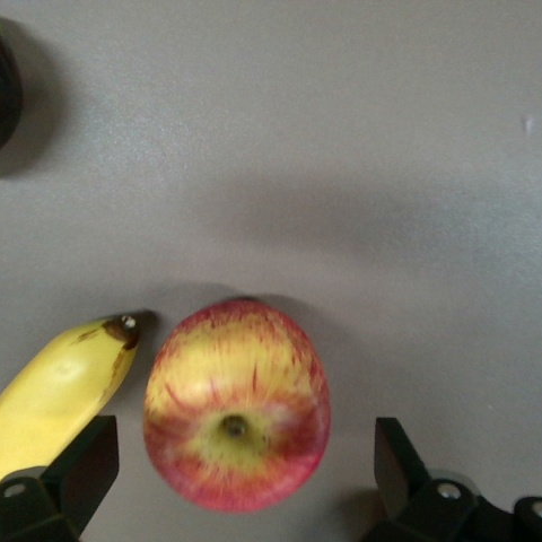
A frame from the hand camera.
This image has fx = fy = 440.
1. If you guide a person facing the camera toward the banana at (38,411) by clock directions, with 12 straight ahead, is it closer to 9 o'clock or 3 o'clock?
3 o'clock
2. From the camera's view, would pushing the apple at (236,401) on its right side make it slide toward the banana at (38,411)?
yes
